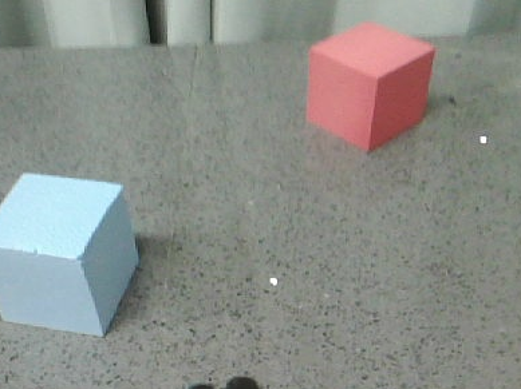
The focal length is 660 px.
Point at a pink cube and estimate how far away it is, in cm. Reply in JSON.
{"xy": [370, 72], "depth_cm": 43.0}
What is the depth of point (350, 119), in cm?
46.4
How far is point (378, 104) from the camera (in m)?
0.441
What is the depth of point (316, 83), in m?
0.472
